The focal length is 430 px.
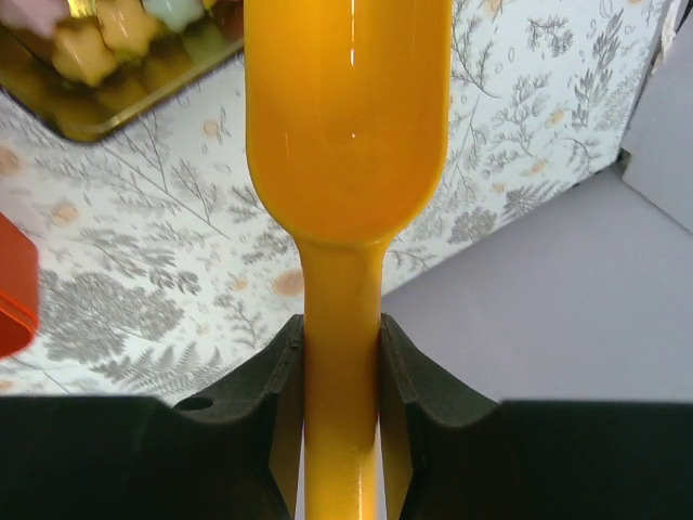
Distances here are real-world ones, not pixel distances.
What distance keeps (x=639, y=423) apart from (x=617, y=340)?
0.48 metres

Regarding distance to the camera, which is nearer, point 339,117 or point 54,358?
point 339,117

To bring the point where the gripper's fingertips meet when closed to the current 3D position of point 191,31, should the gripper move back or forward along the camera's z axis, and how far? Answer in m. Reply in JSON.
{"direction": "forward", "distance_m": 0.035}

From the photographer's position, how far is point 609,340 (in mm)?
436

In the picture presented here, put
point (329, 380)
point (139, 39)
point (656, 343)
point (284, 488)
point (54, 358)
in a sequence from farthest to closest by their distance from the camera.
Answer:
point (656, 343), point (54, 358), point (139, 39), point (329, 380), point (284, 488)

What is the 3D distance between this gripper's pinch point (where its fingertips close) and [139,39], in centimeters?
14.6

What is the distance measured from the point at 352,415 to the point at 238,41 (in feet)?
0.54

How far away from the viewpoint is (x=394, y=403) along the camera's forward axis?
81 mm

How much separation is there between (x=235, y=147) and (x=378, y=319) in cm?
17.8

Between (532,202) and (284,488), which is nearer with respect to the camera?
(284,488)

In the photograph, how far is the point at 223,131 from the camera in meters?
0.25

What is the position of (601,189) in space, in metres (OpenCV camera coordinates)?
(0.309, -0.092, 0.511)

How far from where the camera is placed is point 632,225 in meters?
0.48

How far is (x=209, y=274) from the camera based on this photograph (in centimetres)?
33.7

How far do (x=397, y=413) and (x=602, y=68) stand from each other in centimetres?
37.9

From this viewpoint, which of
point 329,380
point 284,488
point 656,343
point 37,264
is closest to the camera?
point 284,488

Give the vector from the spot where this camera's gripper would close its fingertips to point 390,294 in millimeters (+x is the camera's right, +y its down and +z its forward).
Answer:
(54, 16, 366)

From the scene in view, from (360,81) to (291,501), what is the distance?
98 millimetres

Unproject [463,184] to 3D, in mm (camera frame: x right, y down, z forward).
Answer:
(106, -73, 384)

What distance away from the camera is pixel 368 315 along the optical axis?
0.12m

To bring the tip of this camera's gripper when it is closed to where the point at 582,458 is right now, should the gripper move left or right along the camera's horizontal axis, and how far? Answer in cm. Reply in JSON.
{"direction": "right", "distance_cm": 1.9}

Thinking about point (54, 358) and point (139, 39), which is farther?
point (54, 358)

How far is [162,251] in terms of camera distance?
29.9cm

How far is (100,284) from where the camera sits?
0.30m

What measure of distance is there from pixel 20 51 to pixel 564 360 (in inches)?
19.03

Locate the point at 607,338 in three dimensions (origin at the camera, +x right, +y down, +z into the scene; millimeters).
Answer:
(271, 76, 437)

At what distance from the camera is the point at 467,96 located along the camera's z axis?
12.00 inches
